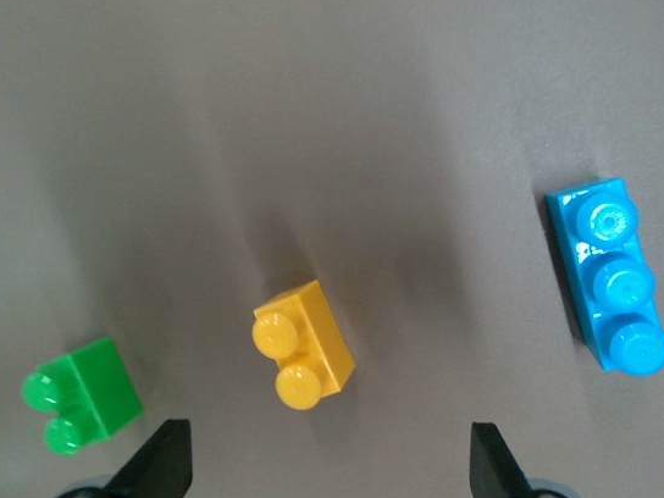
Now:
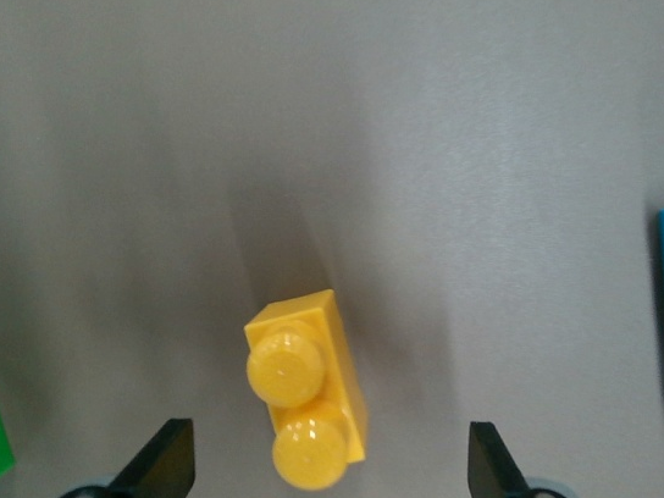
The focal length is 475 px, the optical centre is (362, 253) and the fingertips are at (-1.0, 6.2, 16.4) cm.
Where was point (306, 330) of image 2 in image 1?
[289, 310]
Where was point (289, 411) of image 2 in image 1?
[285, 362]
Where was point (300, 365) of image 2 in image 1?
[284, 333]
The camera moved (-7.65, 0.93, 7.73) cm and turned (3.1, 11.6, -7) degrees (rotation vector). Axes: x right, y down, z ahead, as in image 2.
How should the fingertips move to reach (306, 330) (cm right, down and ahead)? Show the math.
In image 1: (289, 310)
Lens distortion: small
With the camera's turn undone = (289, 310) rotated by (-3.1, -11.6, 7) degrees = (177, 324)
Parallax in x = 177 − 306 = -129 px
Pixels from centre = 177 − 362 = -185 px
Depth = (focal length × move right − pixels from centre × move ahead) / parallax = (475 × (-7.65) − (-185) × 7.73) / (-129) = (-3633.75 − (-1430.05)) / (-129) = -2203.7 / (-129) = 17.1 cm
Right of the camera = (x − centre x) × depth / focal length = (306 − 362) × 17.1 / 475 = -2.0 cm
Down from the camera = (y − centre y) × depth / focal length = (330 − 253) × 17.1 / 475 = 2.8 cm
From the fingertips = (right, down, depth) − fingertips = (-2.0, 2.8, 17.1) − (-1.0, 6.2, 16.4) = (-1.0, -3.4, 0.7) cm
Between the fingers? no
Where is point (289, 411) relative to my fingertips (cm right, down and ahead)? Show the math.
In image 1: (285, 362)
Lens distortion: small
With the camera's turn undone = (285, 362) rotated by (-3.1, -11.6, 7) degrees = (164, 380)
Parallax in x = 164 − 289 = -125 px
Pixels from centre = 164 − 362 = -198 px
Depth = (focal length × move right − pixels from centre × move ahead) / parallax = (475 × (-7.65) − (-198) × 7.73) / (-125) = (-3633.75 − (-1530.54)) / (-125) = -2103.21 / (-125) = 16.8 cm
Right of the camera = (x − centre x) × depth / focal length = (289 − 362) × 16.8 / 475 = -2.6 cm
Down from the camera = (y − centre y) × depth / focal length = (411 − 253) × 16.8 / 475 = 5.6 cm
From the fingertips = (right, down, depth) − fingertips = (-2.6, 5.6, 16.8) − (-1.0, 6.2, 16.4) = (-1.6, -0.6, 0.4) cm
Between the fingers? yes
